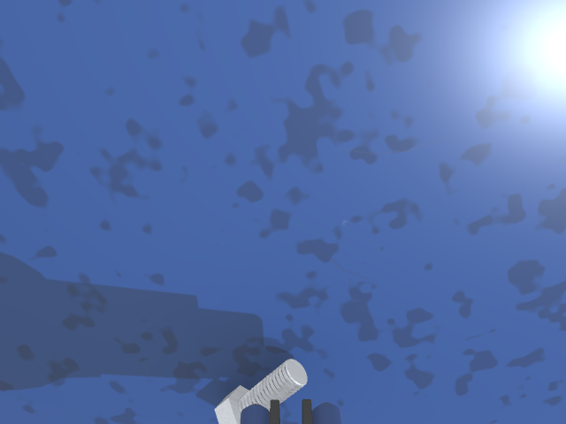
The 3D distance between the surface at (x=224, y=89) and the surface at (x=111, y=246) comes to 5 cm.
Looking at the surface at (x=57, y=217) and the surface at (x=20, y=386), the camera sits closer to the surface at (x=57, y=217).
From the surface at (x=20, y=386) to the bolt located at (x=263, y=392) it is 7 cm.
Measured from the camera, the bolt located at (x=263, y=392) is 13 cm away.
